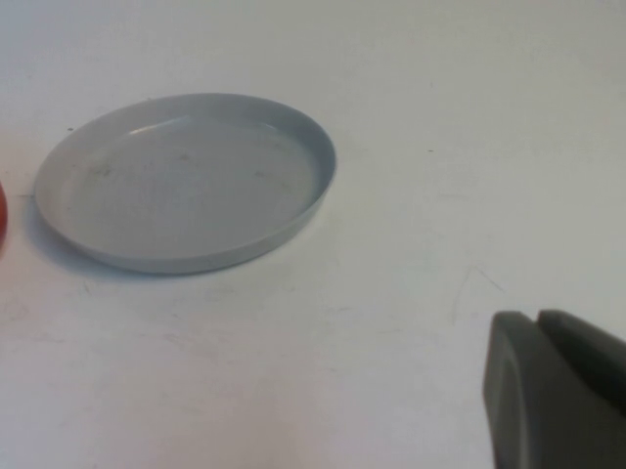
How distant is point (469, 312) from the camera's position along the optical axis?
1.026 feet

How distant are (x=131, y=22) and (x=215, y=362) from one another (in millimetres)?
442

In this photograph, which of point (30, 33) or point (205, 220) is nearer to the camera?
point (205, 220)

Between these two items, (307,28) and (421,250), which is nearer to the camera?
(421,250)

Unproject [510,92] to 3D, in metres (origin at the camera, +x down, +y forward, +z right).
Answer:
(-0.128, 0.491, 0.163)

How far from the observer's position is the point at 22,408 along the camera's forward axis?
272 millimetres

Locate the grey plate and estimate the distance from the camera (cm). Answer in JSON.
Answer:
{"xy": [187, 181], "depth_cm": 39.9}

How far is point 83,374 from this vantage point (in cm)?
28.6

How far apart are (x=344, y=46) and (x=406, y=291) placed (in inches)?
12.64

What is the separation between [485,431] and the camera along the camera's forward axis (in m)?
0.262

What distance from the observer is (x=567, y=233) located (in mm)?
359

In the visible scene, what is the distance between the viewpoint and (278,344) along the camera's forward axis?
29.8cm

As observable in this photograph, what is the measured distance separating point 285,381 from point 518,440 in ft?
0.709

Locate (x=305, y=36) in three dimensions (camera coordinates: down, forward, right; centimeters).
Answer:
(-20.4, 57.8, -0.5)

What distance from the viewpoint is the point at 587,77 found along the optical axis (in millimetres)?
509

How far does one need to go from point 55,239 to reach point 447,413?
24.6 cm

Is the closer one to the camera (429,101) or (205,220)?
(205,220)

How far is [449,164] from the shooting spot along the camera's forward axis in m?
0.414
